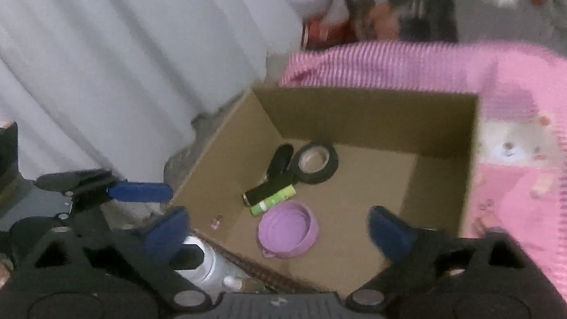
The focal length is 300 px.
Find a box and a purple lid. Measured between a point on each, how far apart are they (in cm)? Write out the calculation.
Box: at (363, 112), depth: about 37.1 cm
Purple lid: at (288, 228), depth: about 39.2 cm
Offset in the image plane: about 18.1 cm
Depth offset = 39.2 - 37.1 = 2.1 cm
Distance = sqrt(offset in the image plane^2 + depth offset^2) = sqrt(18.1^2 + 2.1^2) = 18.2 cm
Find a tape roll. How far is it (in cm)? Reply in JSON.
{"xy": [316, 163], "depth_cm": 44.5}
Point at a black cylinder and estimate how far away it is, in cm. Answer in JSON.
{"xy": [267, 188], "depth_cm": 43.4}
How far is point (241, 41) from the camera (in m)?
1.37
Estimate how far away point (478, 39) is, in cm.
105.6
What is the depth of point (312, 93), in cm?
39.4
